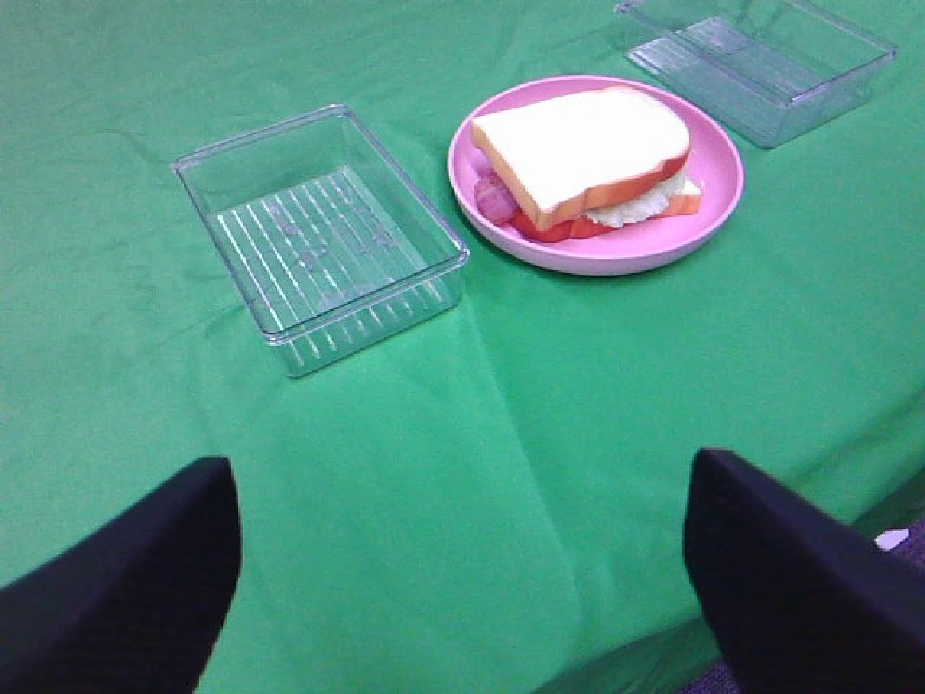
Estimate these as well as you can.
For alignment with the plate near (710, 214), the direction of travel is right.
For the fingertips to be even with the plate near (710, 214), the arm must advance 394 mm.
